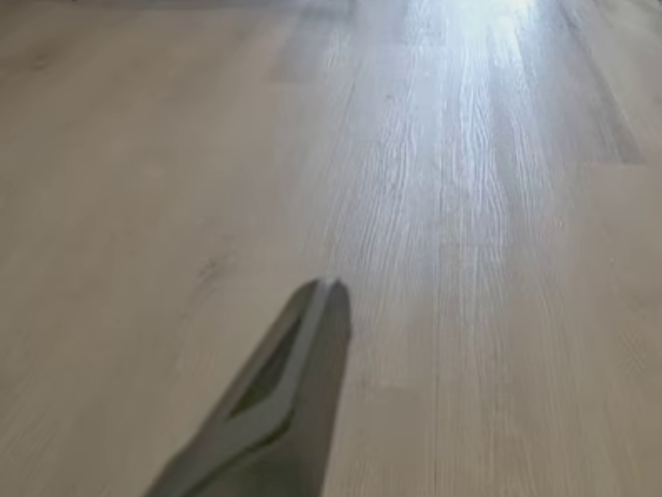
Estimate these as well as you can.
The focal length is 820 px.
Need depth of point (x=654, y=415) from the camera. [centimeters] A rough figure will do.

~82 centimeters.

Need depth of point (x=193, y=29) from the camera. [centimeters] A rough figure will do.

~199 centimeters.

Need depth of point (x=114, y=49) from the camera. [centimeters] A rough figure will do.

~186 centimeters.

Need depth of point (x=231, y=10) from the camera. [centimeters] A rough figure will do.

~213 centimeters.

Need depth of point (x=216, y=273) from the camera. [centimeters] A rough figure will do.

~109 centimeters.

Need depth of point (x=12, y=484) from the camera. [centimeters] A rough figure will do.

~82 centimeters.

